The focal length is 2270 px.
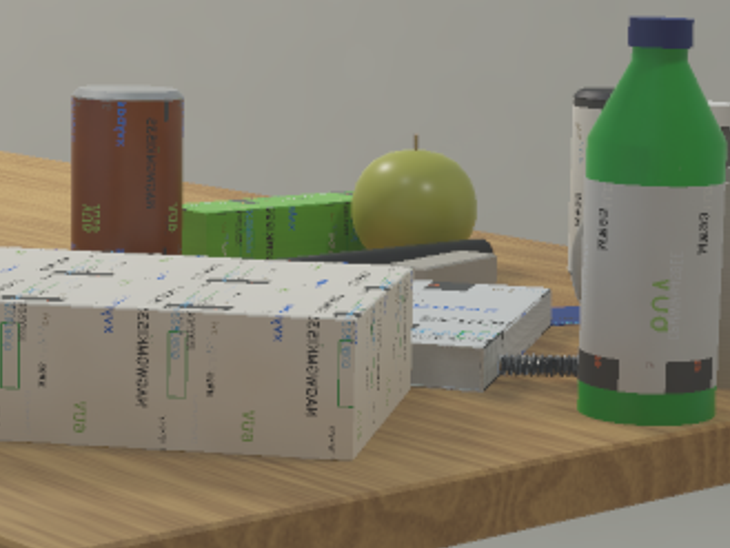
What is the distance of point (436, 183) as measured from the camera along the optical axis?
1466 mm

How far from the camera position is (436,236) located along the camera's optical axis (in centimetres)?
146.7

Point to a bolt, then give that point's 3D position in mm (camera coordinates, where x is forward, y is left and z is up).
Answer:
[540,364], at (1117, -86, -45)

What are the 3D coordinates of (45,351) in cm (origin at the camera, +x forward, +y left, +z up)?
(96.9, 13.4, -3.3)

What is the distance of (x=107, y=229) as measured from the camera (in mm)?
1340

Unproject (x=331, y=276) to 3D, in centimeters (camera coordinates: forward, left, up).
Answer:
(105.7, 1.5, -0.1)

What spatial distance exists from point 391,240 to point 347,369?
0.527 metres

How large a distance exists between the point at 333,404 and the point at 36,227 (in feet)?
2.435

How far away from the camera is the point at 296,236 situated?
1.501 m

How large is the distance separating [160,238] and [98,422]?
38.9 centimetres

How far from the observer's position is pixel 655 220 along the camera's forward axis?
1.018 meters

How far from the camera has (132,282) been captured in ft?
3.364

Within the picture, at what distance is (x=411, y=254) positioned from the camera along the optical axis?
1.406 meters

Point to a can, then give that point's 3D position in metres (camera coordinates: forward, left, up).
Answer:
(127, 169), at (1.334, 0.138, 0.061)

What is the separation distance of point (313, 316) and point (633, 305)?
162 millimetres

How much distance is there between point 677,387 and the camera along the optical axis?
40.58 inches
